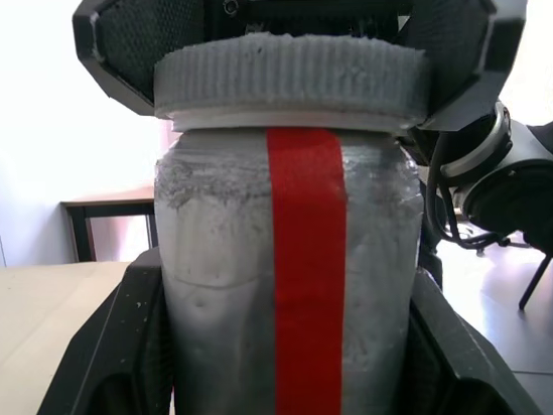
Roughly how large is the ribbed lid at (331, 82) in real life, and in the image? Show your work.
Actual span ≈ 4.6 cm
Opposite edges: (154, 82), (429, 82)
Span in pixels = 429 − 154 = 275 px
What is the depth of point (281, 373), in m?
0.060
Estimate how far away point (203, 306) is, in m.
0.063
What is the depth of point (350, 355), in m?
0.060
